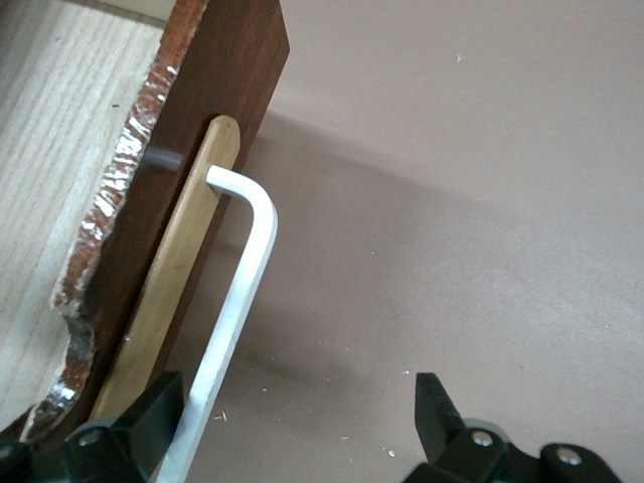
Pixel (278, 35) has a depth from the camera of 7 inches.
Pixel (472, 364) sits 10 inches from the camera.
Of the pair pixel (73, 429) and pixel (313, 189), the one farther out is pixel (313, 189).
